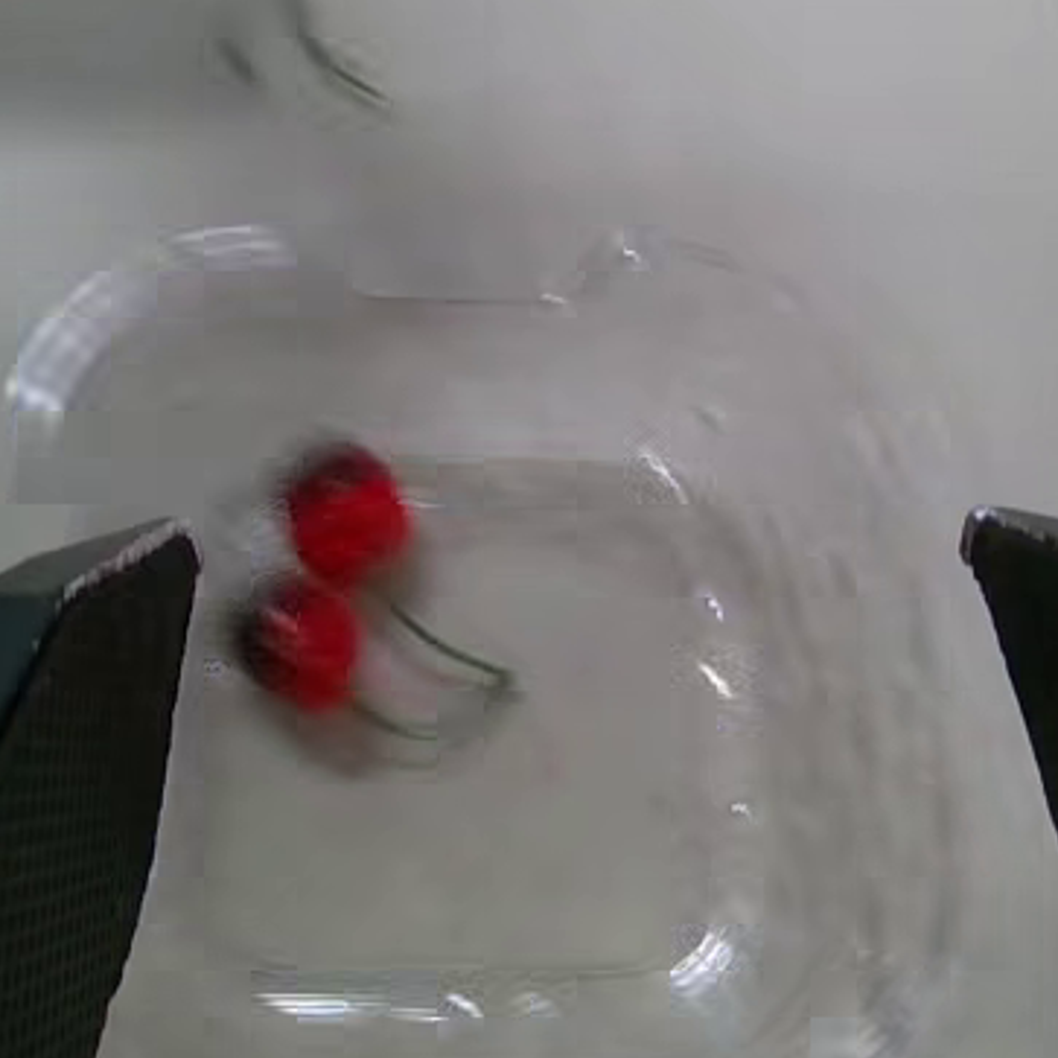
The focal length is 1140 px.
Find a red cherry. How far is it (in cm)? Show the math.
Pixel: (351, 529)
Edge pixels: (321, 453), (369, 575)
Apparent size = √((369 − 321)² + (575 − 453)²) = 131 px
Physical size ≈ 3.0 cm
Distance = focal length × physical size ÷ apparent size = 1140 × 3.0 ÷ 131 = 26.1 cm
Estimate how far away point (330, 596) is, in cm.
25.3
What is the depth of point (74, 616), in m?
0.07
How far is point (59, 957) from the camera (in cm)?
6.8
